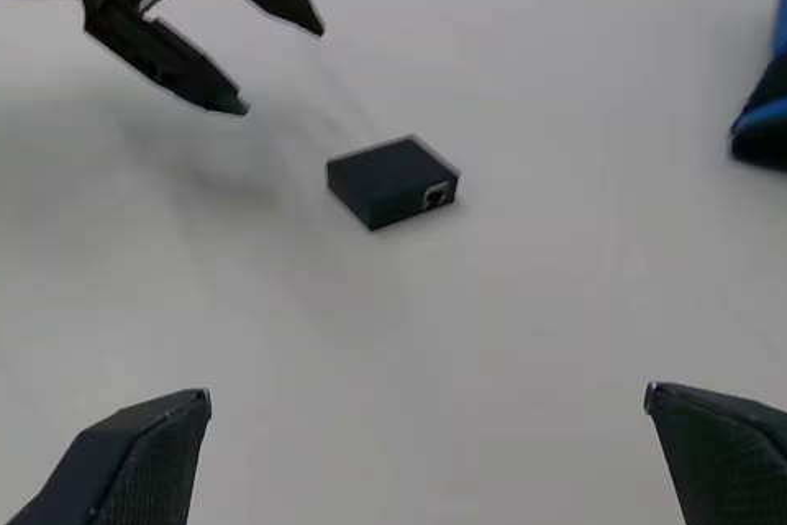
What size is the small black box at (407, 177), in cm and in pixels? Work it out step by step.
Physical size ≈ 5.9 cm
Edges: (340, 199), (447, 164)
Apparent size = sqrt((447 - 340)^2 + (199 - 164)^2) = 113 px
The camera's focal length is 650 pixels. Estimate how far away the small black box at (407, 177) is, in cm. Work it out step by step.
Depth = focal length * physical size / apparent size = 650 * 5.9 / 113 = 33.9 cm
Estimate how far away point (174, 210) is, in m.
0.331
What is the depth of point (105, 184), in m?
0.344
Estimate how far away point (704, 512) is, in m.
0.087
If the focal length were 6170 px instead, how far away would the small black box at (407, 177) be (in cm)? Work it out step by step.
Depth = focal length * physical size / apparent size = 6170 * 5.9 / 113 = 322.2 cm
